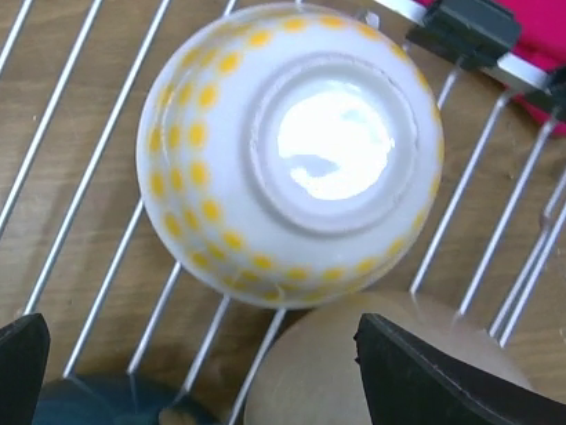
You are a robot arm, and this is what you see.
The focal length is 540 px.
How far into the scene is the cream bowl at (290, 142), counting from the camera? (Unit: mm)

163 mm.

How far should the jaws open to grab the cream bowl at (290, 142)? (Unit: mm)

109 mm.

